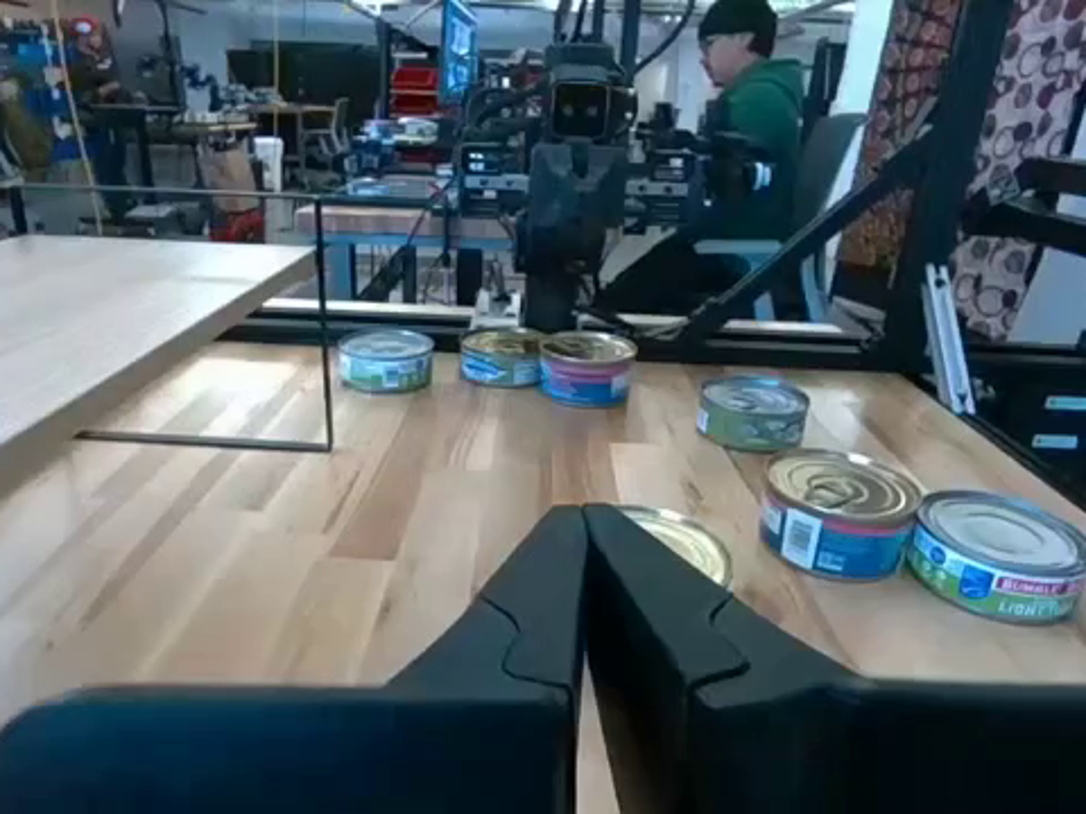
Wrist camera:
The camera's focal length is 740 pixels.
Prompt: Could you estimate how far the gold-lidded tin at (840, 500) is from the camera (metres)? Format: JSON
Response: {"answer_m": 0.407}

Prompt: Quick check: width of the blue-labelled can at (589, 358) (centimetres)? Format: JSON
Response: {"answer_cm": 7.5}

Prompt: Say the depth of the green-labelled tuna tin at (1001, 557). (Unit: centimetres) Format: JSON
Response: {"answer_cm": 37.5}

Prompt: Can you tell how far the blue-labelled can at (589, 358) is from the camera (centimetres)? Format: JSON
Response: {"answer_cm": 65.2}

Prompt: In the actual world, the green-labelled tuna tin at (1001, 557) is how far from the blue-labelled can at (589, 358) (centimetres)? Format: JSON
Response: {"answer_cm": 35.6}

